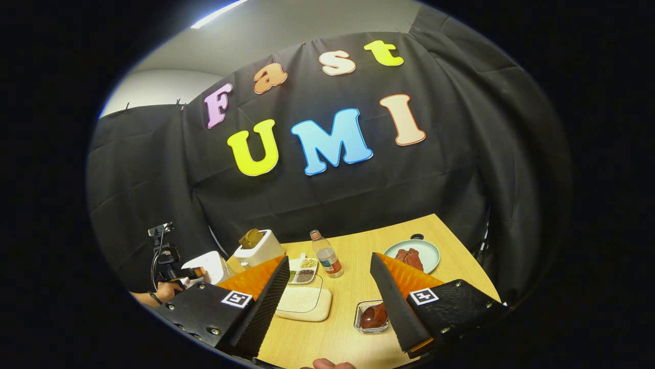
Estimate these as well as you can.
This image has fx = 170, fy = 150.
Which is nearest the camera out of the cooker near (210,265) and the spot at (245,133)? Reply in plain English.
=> From the camera's viewpoint, the closer of the cooker near (210,265) and the spot at (245,133) is the cooker near (210,265).
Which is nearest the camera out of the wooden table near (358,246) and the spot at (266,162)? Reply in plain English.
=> From the camera's viewpoint, the closer of the wooden table near (358,246) and the spot at (266,162) is the wooden table near (358,246).
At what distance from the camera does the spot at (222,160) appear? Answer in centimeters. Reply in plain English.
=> From the viewpoint of this photo, the spot at (222,160) is 82.7 cm away.
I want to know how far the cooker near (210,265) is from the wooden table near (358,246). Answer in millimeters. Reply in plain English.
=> The Euclidean distance from the cooker near (210,265) to the wooden table near (358,246) measures 643 mm.
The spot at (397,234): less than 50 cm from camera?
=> no
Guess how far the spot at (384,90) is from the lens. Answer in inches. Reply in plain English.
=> The estimated depth of the spot at (384,90) from the camera is 26.7 in.
